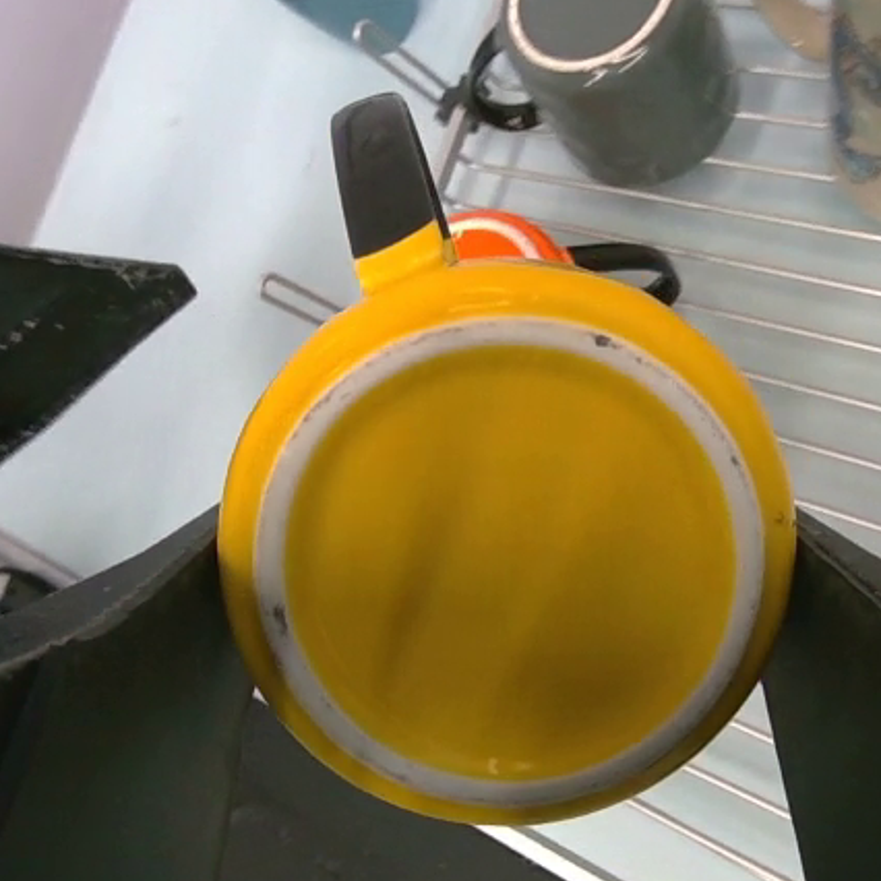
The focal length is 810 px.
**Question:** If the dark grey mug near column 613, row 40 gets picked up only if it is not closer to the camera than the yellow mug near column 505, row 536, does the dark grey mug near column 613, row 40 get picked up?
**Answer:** Yes.

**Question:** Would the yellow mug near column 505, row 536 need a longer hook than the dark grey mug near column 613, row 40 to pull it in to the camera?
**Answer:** No.

